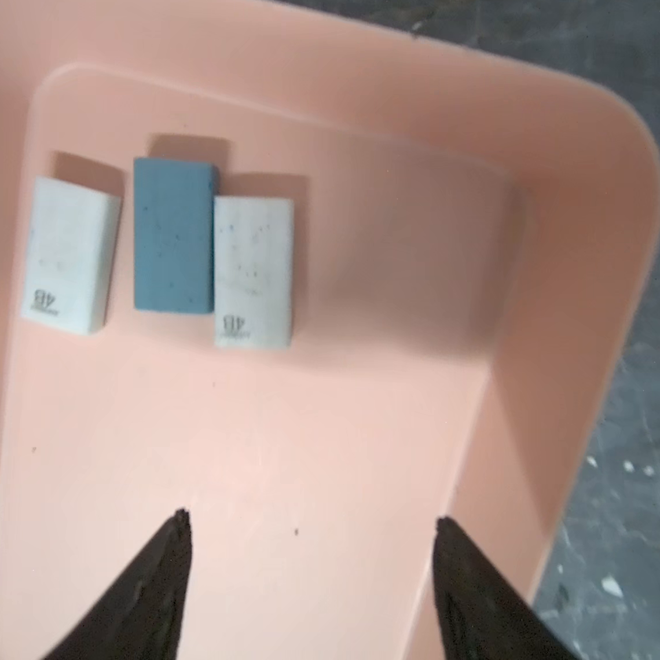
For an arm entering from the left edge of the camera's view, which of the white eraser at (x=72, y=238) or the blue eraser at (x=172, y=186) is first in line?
The white eraser
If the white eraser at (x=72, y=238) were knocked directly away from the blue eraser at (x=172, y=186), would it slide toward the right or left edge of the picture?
Left
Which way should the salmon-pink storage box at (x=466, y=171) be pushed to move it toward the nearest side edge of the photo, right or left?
Right
